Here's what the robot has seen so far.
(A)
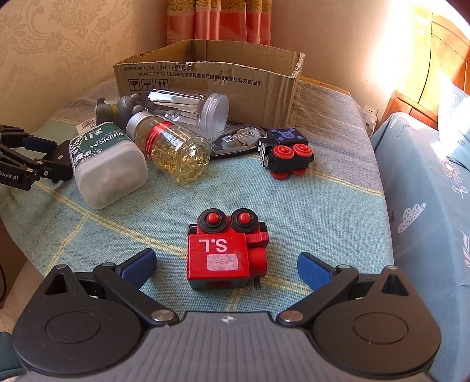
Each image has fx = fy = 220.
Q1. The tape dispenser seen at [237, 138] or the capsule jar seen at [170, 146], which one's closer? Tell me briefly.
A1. The capsule jar, it seems.

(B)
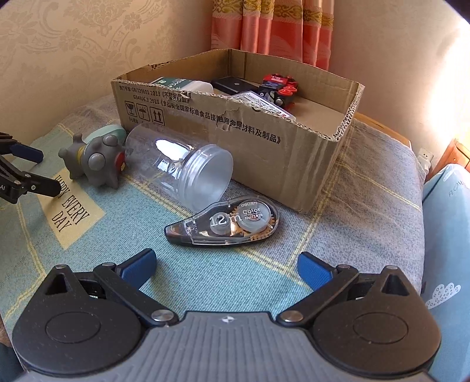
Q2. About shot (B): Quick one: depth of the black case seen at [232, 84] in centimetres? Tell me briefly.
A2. Approximately 31.9 cm.

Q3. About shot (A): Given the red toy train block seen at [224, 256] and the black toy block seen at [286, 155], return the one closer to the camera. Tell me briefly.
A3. Going with the red toy train block.

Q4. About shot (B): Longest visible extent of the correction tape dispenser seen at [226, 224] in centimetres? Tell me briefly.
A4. I'd say 8.8 cm.

